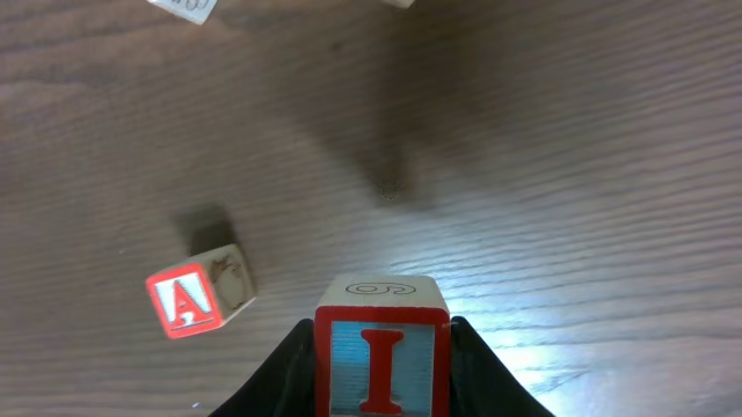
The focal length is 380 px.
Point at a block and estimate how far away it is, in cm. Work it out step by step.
Location: (383, 320)
Endpoints: (315, 346), (449, 346)
Size in pixels = 449 - 315 = 134 px
Physical size ≈ 2.9 cm
Depth = focal length × physical size / size in pixels = 380 × 2.9 / 134 = 8.2 cm
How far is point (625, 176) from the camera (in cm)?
14.9
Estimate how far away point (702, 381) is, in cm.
15.7
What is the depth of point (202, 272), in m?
0.16
